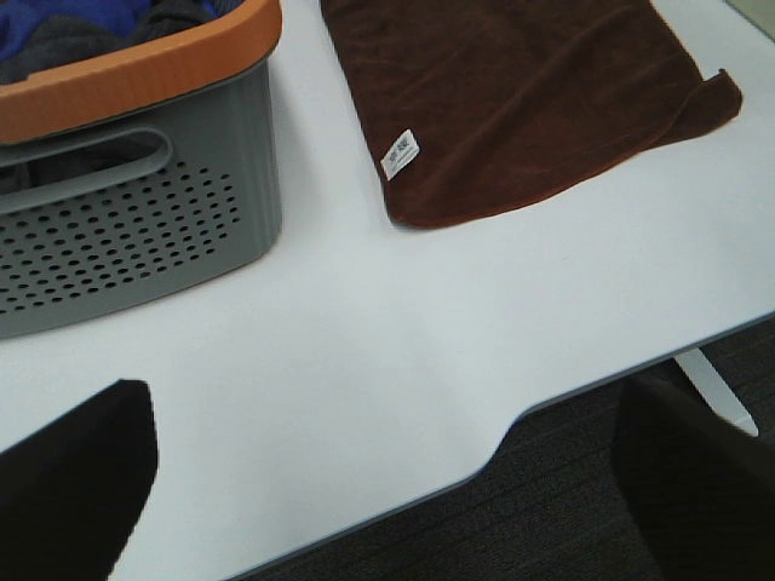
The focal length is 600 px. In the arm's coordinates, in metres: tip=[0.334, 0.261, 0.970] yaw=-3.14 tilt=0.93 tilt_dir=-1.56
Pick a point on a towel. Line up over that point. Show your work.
Towel: pixel (521, 97)
Spot straight below the gripper: (380, 562)
Error right in the picture ≈ 0.118 m
Error up in the picture ≈ 0.360 m
Picture right, in the arm's axes = (cos(yaw), sin(yaw)) = (cos(-3.14), sin(-3.14)) = (-1.000, -0.002)
Picture up, in the arm's axes = (-sin(yaw), cos(yaw)) = (0.002, -1.000)
Move = error right × picture right + error up × picture up = 0.118 × (-1.000, -0.002) + 0.360 × (0.002, -1.000) = (-0.117, -0.360) m
New position = tip + move = (0.334, 0.261) + (-0.117, -0.360) = (0.217, -0.099) m
Length of the move = √((-0.117)² + (-0.360)²) = 0.379 m
Lined up to begin with (within 0.02 m)? 0.379 ≥ 0.02, so no
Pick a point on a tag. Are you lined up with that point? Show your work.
Tag: pixel (400, 153)
Spot straight below the gripper: (380, 562)
Error right in the picture ≈ 0.012 m
Error up in the picture ≈ 0.283 m
Picture right, in the arm's axes = (cos(yaw), sin(yaw)) = (cos(-3.14), sin(-3.14)) = (-1.000, -0.002)
Picture up, in the arm's axes = (-sin(yaw), cos(yaw)) = (0.002, -1.000)
Move = error right × picture right + error up × picture up = 0.012 × (-1.000, -0.002) + 0.283 × (0.002, -1.000) = (-0.011, -0.283) m
New position = tip + move = (0.334, 0.261) + (-0.011, -0.283) = (0.323, -0.022) m
Length of the move = √((-0.011)² + (-0.283)²) = 0.283 m
Lined up (within 0.02 m)? 0.283 ≥ 0.02, so no
